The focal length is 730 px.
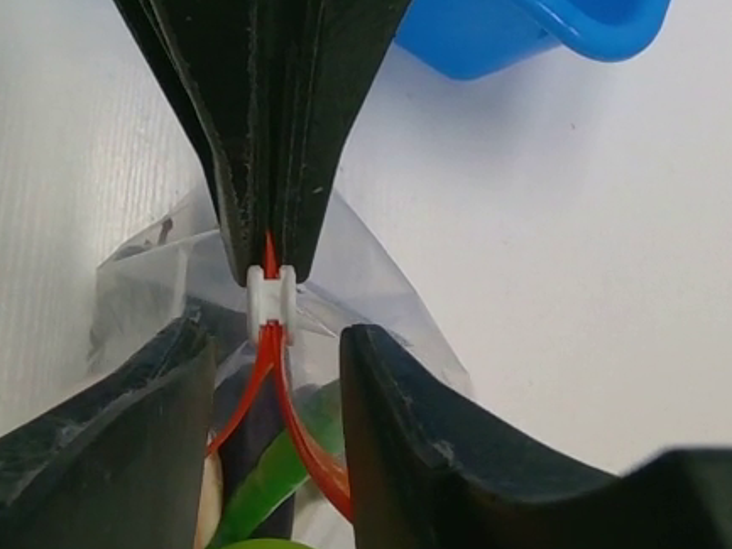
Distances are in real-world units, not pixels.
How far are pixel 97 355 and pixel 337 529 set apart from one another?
15.1 cm

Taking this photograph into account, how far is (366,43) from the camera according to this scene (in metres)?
0.12

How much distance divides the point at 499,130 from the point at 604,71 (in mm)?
107

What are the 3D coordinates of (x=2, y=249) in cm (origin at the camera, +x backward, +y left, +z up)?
(-33.2, 17.4, 1.2)

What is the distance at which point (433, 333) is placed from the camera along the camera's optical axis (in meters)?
0.43

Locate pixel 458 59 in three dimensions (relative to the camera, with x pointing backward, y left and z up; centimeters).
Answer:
(-43.5, -5.4, 12.7)

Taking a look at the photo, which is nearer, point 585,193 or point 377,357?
point 377,357

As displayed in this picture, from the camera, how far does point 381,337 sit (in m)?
0.14

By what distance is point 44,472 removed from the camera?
0.234 ft

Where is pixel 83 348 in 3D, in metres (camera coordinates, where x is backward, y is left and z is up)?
(-0.341, 0.136, -0.036)

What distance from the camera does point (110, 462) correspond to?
81mm

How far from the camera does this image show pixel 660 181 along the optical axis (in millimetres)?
528

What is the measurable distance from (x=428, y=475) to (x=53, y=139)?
1.085ft

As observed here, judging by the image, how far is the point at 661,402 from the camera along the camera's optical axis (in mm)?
495

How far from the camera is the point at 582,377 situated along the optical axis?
0.47m

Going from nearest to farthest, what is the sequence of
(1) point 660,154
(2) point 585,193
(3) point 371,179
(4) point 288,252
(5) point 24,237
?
(4) point 288,252, (5) point 24,237, (3) point 371,179, (2) point 585,193, (1) point 660,154

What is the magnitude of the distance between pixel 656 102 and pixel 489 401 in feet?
0.85

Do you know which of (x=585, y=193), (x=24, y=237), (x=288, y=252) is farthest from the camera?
(x=585, y=193)

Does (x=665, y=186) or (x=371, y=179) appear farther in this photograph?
(x=665, y=186)

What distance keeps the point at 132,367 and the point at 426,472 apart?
5.6 centimetres

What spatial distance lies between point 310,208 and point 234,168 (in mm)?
19

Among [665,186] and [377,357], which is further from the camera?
[665,186]

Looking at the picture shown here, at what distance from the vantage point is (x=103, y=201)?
0.36 metres
